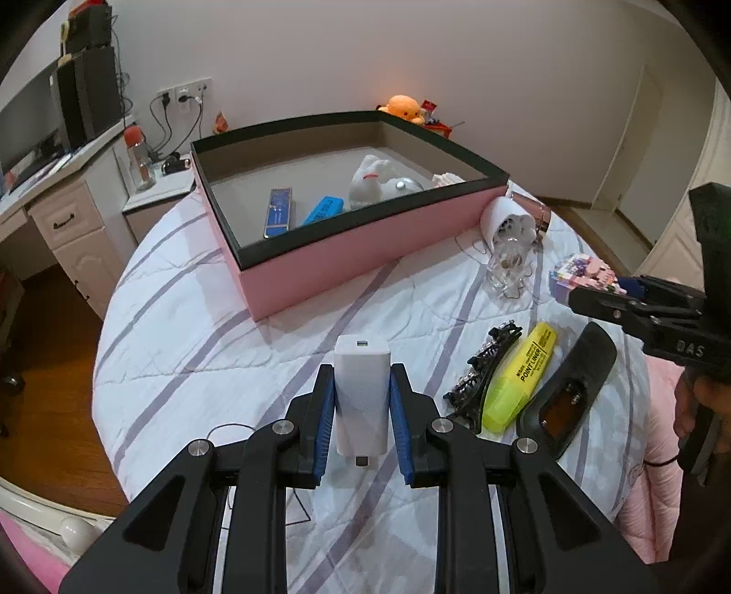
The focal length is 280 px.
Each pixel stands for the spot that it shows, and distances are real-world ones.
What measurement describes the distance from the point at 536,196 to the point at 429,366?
7.616 ft

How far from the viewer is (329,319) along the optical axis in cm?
17.8

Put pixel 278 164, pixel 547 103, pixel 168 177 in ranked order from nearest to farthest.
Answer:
pixel 278 164, pixel 168 177, pixel 547 103

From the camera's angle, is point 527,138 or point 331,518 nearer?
point 331,518

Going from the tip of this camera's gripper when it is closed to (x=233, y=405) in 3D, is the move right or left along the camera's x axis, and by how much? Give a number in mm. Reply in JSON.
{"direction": "left", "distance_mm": 67}

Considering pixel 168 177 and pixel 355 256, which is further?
pixel 168 177

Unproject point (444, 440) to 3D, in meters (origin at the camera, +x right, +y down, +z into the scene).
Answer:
(0.024, 0.039, 0.069)

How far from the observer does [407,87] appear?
1.017 meters

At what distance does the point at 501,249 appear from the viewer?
0.751 ft

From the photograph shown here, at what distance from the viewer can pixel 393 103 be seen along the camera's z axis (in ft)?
3.104

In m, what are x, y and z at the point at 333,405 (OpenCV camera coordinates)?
(-0.009, 0.041, 0.103)

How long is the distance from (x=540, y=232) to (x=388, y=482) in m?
0.275

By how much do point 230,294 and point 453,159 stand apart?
0.284 m

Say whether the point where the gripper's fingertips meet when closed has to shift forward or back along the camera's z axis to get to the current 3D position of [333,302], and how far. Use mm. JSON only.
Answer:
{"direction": "forward", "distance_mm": 58}

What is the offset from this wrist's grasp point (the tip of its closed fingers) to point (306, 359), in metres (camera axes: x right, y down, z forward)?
(-0.029, 0.000, 0.028)

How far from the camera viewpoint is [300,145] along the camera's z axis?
318mm

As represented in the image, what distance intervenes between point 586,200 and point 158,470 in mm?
3316

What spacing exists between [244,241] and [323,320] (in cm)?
10.2

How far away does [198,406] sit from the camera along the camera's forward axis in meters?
0.130

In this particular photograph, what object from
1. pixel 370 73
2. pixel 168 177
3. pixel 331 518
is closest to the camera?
pixel 331 518

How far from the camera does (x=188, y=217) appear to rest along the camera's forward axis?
0.236 meters

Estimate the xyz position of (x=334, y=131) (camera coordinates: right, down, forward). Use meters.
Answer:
(-0.031, -0.227, 0.332)

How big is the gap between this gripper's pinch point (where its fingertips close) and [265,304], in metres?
0.074

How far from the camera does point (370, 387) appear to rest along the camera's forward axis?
10.9 cm

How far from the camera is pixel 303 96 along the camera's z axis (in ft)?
3.083

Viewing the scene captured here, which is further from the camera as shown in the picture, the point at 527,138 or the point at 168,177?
the point at 527,138

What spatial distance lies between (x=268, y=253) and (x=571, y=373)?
213 millimetres
